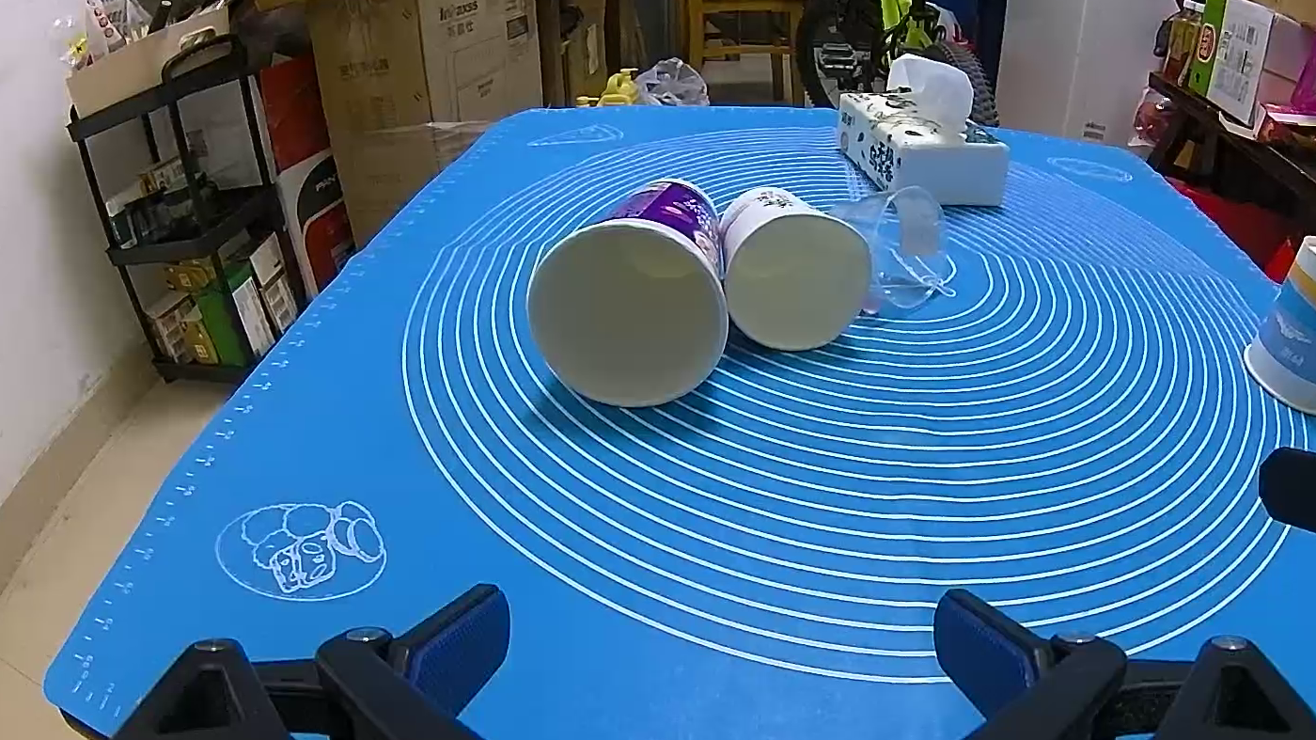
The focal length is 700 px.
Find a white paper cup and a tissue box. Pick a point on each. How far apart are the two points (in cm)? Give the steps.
White paper cup: pixel (628, 320), depth: about 27.3 cm
Tissue box: pixel (900, 149), depth: about 44.0 cm
Offset across the image: about 21.4 cm
Depth offset = 44.0 - 27.3 = 16.7 cm
Straight-line distance = sqrt(offset across the image^2 + depth offset^2) = sqrt(21.4^2 + 16.7^2) = 27.1 cm
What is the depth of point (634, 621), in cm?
21.7
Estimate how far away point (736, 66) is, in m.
2.552
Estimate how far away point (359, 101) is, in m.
0.943
